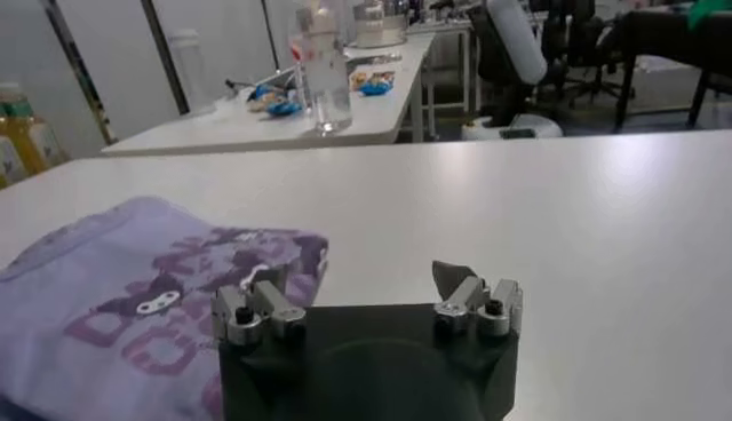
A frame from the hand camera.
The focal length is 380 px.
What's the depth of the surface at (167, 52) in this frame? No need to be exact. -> 189 centimetres
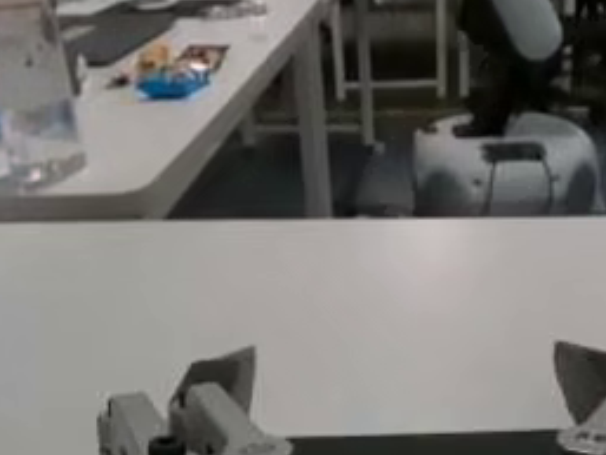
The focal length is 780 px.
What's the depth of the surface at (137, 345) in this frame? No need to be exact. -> 49 centimetres
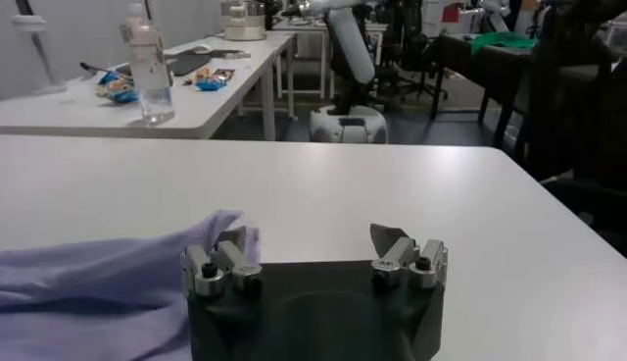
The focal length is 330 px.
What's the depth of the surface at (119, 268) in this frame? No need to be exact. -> 30 centimetres
